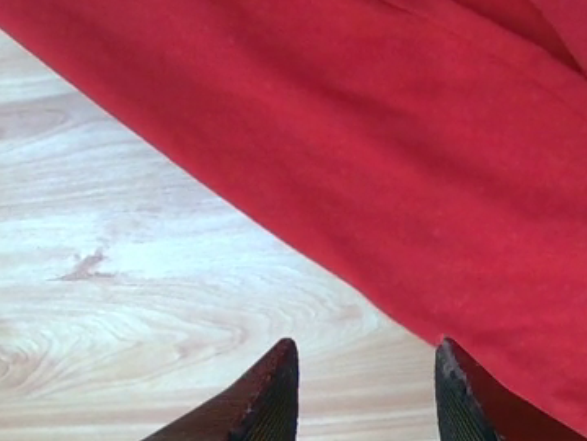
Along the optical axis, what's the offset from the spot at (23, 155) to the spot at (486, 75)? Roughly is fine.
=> roughly -54 mm
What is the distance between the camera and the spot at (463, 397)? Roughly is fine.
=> roughly 102 mm
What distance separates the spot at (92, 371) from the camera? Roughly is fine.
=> roughly 293 mm
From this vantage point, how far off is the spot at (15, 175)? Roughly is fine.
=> roughly 263 mm
